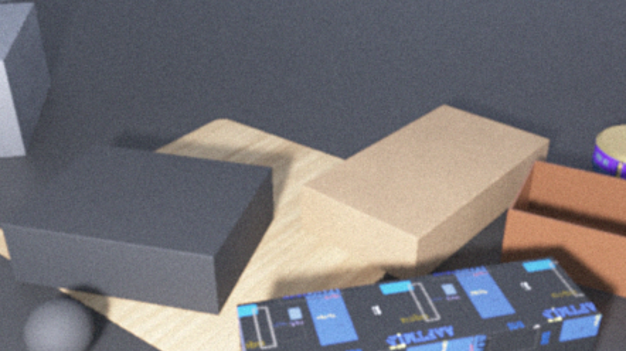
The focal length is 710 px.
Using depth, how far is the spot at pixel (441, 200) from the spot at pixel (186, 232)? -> 203 mm
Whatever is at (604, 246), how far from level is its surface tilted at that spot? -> 90°
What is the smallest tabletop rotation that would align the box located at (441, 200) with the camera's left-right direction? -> 48°
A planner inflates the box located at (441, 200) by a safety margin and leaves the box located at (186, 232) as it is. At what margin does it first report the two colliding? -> 27 mm
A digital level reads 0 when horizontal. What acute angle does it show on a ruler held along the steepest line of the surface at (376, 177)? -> 0°
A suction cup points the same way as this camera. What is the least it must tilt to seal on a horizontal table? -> 60°
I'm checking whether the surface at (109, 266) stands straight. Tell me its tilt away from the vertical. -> 0°
